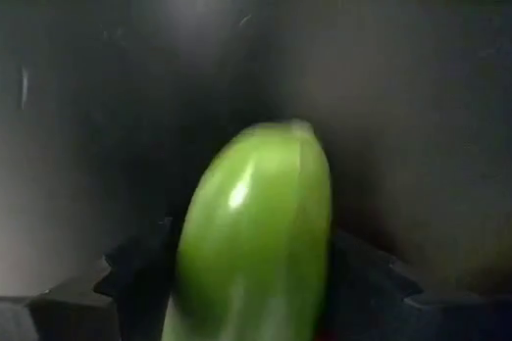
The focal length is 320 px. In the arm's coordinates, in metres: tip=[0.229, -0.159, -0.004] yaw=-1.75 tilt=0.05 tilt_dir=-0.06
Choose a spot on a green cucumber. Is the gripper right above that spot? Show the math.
Green cucumber: pixel (256, 235)
Where the gripper would land: (243, 234)
Error right in the picture ≈ 0.000 m
Error up in the picture ≈ 0.014 m
Picture right, in the arm's axes = (cos(yaw), sin(yaw)) = (cos(-1.75), sin(-1.75)) = (-0.178, -0.984)
Picture up, in the arm's axes = (-sin(yaw), cos(yaw)) = (0.984, -0.178)
Move = error right × picture right + error up × picture up = 0.000 × (-0.178, -0.984) + 0.014 × (0.984, -0.178) = (0.014, -0.002) m
Goal = tip + move = (0.229, -0.159) + (0.014, -0.002) = (0.243, -0.161) m
Length of the move = √(0.014² + (-0.002)²) = 0.014 m
Lined up (within 0.02 m)? 0.014 < 0.02, so yes
